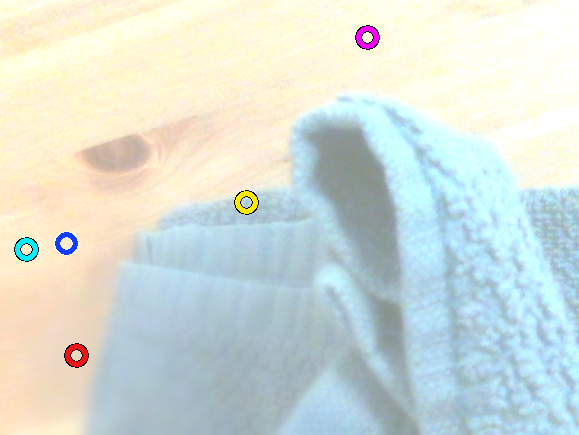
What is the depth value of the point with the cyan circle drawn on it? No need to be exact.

32 cm

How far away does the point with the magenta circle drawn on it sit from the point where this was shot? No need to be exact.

32 cm

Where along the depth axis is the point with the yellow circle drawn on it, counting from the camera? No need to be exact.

28 cm

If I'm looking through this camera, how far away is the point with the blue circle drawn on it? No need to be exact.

31 cm

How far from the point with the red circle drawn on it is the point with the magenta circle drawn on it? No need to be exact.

15 cm

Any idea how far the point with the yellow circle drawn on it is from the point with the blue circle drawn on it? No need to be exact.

8 cm

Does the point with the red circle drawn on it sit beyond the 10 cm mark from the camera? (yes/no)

yes

